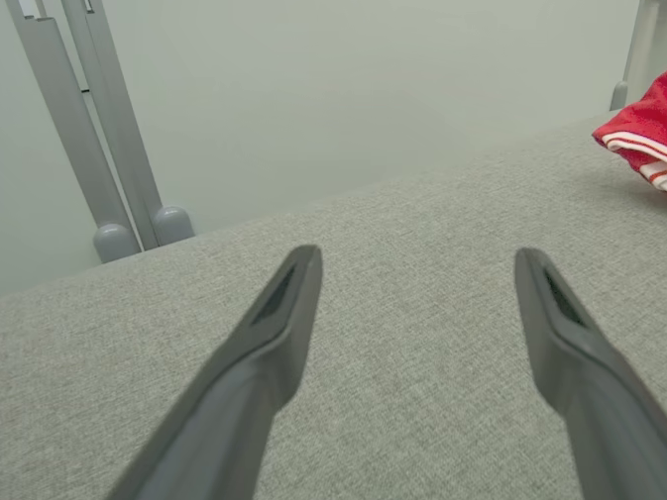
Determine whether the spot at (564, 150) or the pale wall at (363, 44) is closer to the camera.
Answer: spot at (564, 150)
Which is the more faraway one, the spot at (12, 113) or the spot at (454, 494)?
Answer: spot at (12, 113)
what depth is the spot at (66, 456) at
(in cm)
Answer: 18.8
